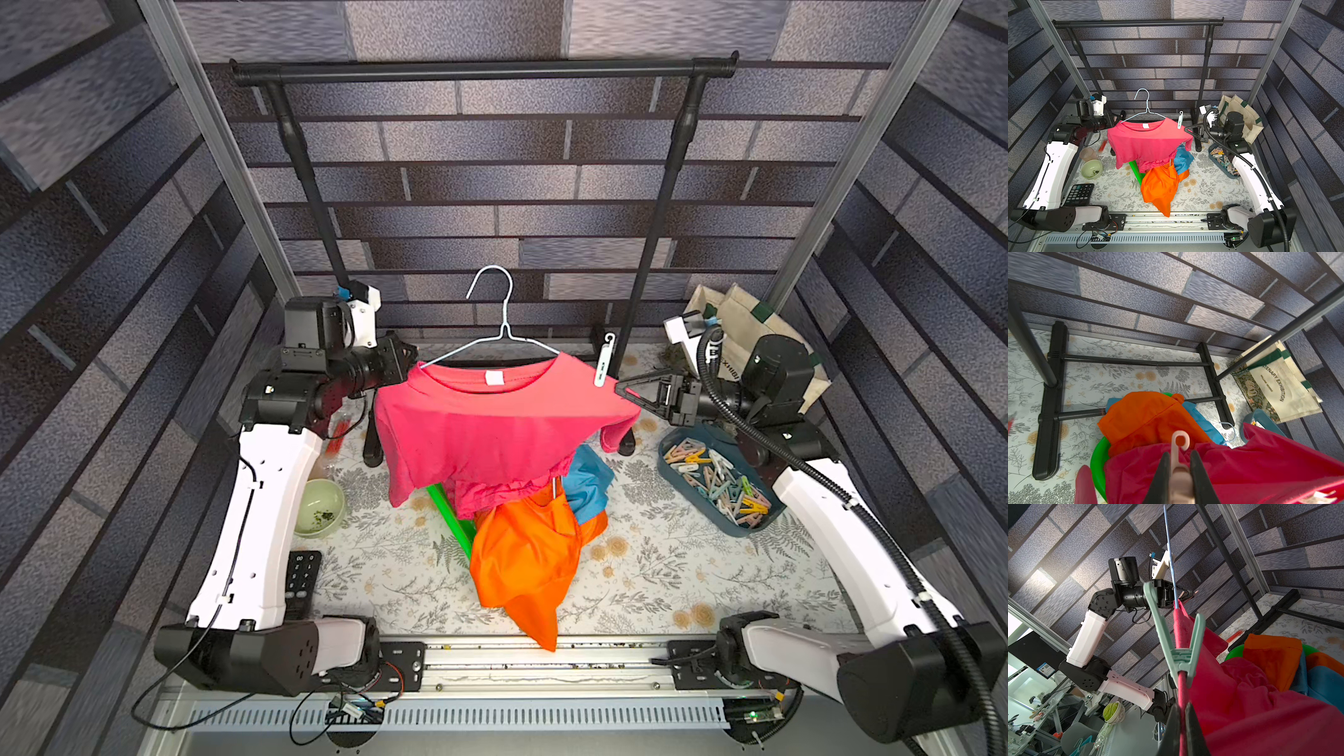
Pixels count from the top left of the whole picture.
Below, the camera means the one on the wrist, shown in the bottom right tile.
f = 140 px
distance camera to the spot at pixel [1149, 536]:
0.65 m
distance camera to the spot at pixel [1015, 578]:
0.62 m
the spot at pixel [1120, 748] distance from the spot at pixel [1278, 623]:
0.94 m
